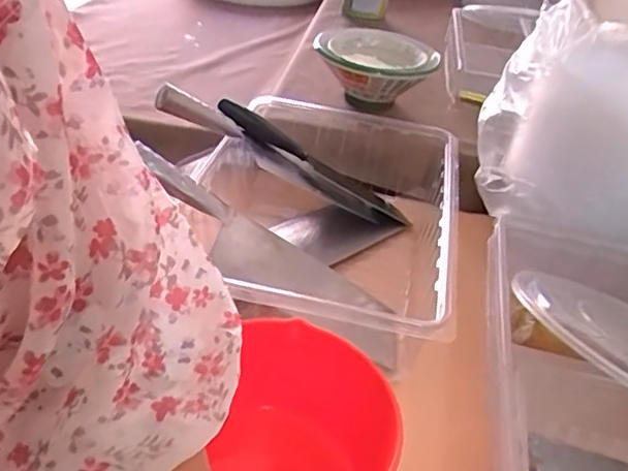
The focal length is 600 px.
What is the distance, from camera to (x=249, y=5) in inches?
58.64

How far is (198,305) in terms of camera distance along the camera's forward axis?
278 mm

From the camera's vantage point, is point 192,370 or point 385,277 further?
point 385,277

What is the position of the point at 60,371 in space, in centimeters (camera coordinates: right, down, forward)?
(-10.3, 5.5, 24.1)

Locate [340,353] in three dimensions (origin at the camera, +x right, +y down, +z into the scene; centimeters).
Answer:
(2.1, 9.3, 47.1)

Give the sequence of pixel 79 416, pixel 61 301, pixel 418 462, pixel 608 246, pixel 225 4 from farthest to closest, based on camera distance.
pixel 225 4 → pixel 608 246 → pixel 418 462 → pixel 79 416 → pixel 61 301

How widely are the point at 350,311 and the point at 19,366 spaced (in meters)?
0.308

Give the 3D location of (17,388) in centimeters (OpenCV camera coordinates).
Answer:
(-10.5, 5.4, 20.7)

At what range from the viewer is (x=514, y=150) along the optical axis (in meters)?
0.662

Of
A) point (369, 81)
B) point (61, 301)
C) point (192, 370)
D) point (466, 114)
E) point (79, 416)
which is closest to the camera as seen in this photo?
point (61, 301)

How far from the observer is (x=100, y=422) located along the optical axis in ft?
0.727

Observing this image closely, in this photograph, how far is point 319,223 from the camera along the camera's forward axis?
79.8 cm

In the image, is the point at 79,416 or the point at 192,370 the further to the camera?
the point at 192,370

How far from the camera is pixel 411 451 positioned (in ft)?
1.757

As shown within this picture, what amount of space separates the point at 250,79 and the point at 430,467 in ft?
2.712

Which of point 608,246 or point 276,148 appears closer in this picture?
point 608,246

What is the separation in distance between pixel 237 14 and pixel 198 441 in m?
1.355

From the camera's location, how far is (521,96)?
635 mm

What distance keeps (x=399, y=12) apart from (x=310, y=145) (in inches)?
25.65

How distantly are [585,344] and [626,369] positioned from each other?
31 millimetres

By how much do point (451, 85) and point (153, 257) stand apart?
2.895 feet

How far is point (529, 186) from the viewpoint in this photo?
0.655 m

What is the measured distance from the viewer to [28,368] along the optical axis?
0.202 m
